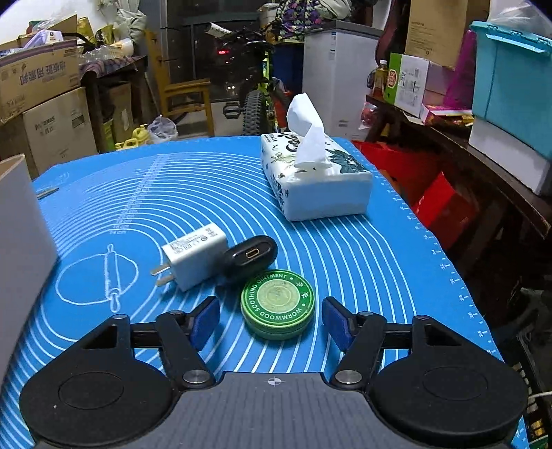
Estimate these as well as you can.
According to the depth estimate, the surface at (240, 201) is 11 inches from the camera.
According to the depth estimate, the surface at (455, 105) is 22 inches from the camera.
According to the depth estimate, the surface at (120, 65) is 36 inches from the camera.
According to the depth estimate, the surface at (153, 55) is 50 inches from the camera.
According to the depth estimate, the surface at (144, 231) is 10 inches from the camera.
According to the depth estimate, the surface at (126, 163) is 15 inches from the camera.
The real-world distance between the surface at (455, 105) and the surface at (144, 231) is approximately 34 inches.
